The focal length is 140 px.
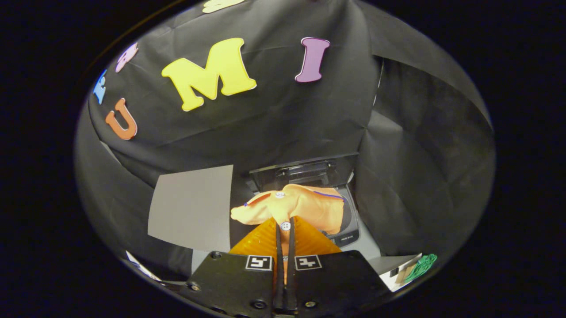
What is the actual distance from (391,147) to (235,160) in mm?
971

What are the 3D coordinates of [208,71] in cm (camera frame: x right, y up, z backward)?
(-29.8, 39.2, -36.6)

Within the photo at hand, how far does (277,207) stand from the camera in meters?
0.153

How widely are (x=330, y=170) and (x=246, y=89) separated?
494mm

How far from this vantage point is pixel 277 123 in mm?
727

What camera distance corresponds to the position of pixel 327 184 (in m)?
0.541

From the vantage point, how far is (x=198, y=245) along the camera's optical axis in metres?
0.273

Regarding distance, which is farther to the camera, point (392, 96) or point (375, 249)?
point (375, 249)

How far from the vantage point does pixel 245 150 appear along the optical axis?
2.808 ft

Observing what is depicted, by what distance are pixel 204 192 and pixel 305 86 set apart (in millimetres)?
623

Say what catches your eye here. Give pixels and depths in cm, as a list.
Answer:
- orange garment [305, 205]: 15.7 cm
- washing machine [349, 234]: 45.0 cm
- grey square sheet [192, 207]: 34.3 cm

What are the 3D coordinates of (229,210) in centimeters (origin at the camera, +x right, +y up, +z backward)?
(-15.6, -15.6, -34.4)

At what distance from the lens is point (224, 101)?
0.521 metres

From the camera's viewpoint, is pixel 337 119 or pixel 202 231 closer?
pixel 202 231

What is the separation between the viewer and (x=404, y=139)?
527mm

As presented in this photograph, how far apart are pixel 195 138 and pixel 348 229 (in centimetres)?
88.7

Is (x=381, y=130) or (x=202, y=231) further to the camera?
(x=381, y=130)

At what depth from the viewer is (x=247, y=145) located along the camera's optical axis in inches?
32.42
